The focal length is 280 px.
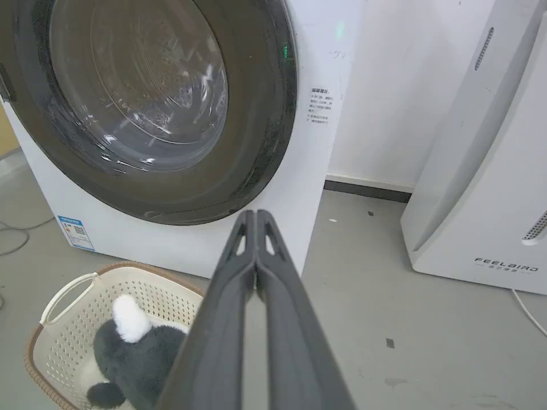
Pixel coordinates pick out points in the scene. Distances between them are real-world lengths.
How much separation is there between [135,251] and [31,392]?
0.320 meters

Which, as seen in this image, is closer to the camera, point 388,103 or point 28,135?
point 28,135

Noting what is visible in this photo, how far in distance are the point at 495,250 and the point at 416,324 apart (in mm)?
246

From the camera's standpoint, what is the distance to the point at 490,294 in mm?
744

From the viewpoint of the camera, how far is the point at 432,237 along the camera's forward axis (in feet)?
2.305

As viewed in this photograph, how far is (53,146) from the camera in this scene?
45.8cm

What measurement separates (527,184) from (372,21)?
1.686 ft

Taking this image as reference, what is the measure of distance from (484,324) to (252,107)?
2.378 feet

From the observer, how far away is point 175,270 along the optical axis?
0.668 m

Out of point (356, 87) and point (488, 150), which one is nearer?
point (488, 150)

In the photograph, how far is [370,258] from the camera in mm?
810

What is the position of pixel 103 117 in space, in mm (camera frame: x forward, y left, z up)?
(486, 312, 161)

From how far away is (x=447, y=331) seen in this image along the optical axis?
65.2 cm

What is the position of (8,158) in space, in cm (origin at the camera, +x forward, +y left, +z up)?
(97.8, 102.6, 18.3)

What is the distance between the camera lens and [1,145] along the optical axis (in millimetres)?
929

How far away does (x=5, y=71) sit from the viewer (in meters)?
0.388

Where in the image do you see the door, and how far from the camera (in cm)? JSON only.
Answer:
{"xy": [262, 137], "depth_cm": 37.6}

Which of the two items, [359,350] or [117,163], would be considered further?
[359,350]
